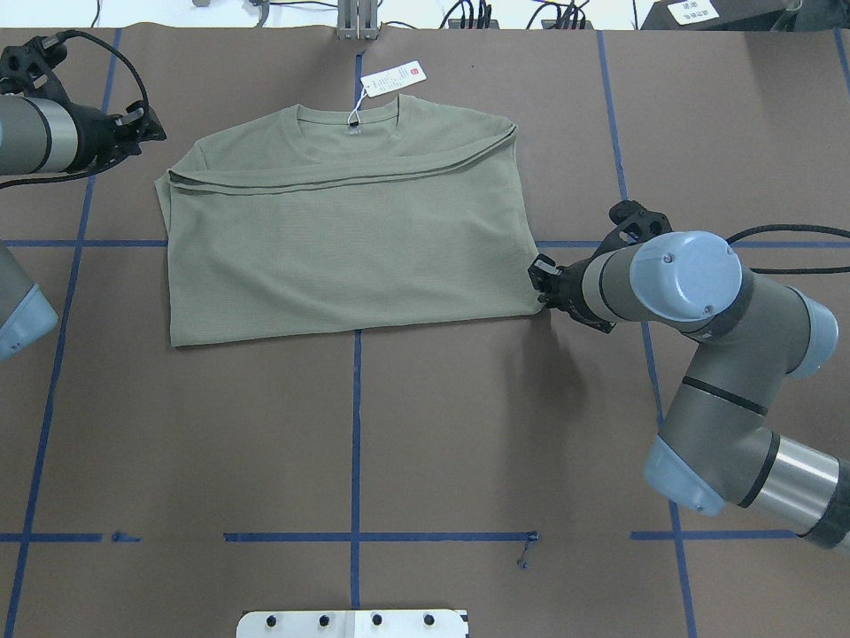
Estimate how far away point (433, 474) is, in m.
0.788
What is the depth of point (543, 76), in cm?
101.5
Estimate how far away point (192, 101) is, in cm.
98.4
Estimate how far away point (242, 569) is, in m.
0.741
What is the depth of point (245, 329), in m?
0.841
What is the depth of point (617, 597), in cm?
73.6
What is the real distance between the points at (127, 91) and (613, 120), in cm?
77.2
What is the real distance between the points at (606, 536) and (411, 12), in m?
0.983
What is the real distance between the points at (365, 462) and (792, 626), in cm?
53.9
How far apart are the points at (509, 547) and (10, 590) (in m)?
0.598
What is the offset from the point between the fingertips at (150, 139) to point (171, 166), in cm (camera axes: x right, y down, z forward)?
-0.6, 1.0, 10.6
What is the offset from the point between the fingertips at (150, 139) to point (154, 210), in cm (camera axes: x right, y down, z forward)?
-2.5, 8.0, 8.6
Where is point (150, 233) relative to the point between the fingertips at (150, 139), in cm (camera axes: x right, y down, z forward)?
-2.5, 11.6, 7.0
